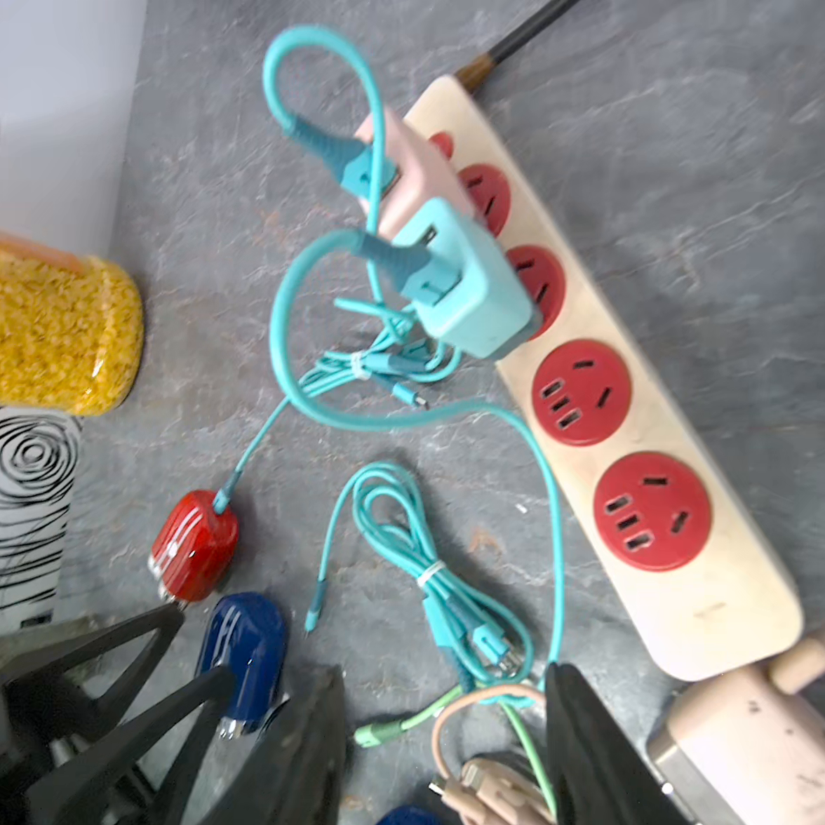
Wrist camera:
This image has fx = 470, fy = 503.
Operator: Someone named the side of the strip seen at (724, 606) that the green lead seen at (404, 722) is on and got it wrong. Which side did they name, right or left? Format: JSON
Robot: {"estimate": "right"}
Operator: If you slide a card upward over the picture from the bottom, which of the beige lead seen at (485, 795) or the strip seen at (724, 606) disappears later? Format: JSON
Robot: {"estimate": "the strip"}
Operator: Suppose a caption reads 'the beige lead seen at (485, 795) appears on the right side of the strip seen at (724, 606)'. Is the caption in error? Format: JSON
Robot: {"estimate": "yes"}
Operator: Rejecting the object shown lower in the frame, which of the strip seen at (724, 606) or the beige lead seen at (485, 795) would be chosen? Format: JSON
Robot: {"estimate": "the strip"}
